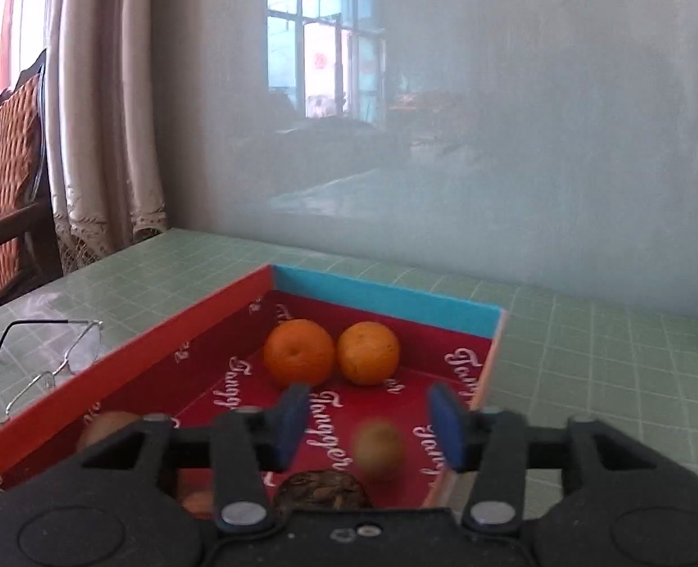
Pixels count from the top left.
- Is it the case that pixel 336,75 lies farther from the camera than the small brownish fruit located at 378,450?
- Yes.
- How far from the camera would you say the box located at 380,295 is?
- 0.272 m.
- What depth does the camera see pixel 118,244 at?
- 0.637 m.
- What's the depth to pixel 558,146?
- 0.364 m.
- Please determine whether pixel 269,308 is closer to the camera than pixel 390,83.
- Yes.
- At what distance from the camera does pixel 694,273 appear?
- 0.321 m.
